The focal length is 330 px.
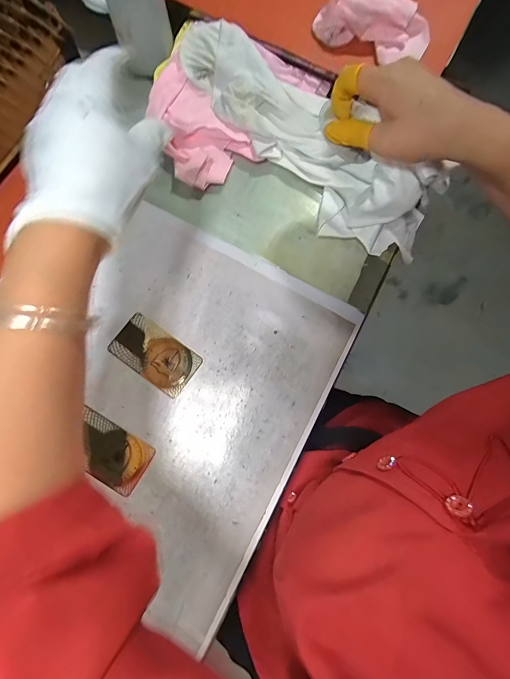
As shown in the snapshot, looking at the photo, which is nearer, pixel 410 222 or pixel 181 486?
pixel 181 486

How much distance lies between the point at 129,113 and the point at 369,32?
299mm

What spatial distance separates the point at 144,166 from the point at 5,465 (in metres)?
0.187

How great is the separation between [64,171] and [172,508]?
0.906 feet

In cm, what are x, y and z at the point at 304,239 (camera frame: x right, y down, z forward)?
(5.6, -11.3, 37.4)

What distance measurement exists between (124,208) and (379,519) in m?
0.232

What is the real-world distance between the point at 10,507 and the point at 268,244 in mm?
312

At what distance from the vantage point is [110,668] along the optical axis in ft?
0.382

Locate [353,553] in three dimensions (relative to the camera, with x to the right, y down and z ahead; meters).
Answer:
(0.050, 0.107, 0.166)

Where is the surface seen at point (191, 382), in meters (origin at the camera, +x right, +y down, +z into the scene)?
(-0.063, 0.042, 0.328)

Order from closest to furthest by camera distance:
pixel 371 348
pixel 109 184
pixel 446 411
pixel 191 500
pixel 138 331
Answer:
pixel 109 184 < pixel 446 411 < pixel 191 500 < pixel 138 331 < pixel 371 348

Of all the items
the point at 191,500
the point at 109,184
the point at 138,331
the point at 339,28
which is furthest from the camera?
the point at 339,28

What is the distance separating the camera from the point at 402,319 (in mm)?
1156

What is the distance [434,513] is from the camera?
0.543ft

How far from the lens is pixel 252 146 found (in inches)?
14.98

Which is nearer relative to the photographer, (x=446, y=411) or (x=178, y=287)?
(x=446, y=411)

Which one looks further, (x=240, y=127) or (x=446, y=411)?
(x=240, y=127)

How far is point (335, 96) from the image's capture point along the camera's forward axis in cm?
27.8

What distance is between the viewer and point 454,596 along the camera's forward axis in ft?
0.450

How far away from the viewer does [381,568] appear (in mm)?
153

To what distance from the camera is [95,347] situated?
0.332 metres

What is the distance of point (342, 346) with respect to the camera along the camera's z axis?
0.338 m

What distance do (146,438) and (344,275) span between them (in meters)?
0.265
